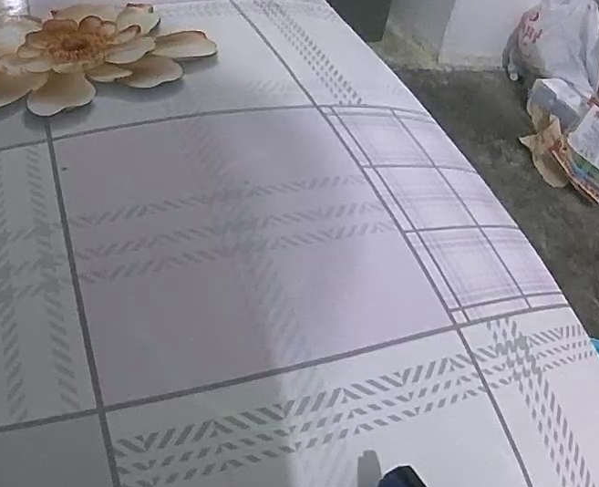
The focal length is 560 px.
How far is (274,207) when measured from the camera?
170 mm

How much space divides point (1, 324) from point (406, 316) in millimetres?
107

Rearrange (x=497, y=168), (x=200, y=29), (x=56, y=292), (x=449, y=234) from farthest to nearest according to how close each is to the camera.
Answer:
1. (x=497, y=168)
2. (x=200, y=29)
3. (x=449, y=234)
4. (x=56, y=292)

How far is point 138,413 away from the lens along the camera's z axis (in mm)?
117

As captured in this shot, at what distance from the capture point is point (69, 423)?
0.365ft

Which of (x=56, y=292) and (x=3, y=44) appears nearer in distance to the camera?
(x=56, y=292)

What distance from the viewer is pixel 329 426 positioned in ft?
0.412

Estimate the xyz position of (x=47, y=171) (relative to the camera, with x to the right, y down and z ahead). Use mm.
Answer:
(-77, -24, 163)

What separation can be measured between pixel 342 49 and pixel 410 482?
203mm

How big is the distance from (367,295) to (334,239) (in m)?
0.021

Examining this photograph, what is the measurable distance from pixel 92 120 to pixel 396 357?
0.126 m

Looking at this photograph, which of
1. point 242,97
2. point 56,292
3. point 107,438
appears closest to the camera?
point 107,438

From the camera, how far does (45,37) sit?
0.219 meters

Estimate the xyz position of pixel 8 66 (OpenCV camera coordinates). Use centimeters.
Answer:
(-11.3, -7.7, 20.0)

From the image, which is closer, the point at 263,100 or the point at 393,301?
the point at 393,301

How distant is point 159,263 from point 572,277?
942mm

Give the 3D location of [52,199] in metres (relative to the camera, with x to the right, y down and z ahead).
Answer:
(-0.072, -0.014, 0.155)

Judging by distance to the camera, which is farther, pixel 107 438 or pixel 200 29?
pixel 200 29

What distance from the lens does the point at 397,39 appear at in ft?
4.486

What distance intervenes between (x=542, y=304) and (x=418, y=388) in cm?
6.4

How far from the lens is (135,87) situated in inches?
7.87

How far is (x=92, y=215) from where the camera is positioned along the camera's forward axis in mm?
154

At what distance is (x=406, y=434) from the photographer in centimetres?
12.9
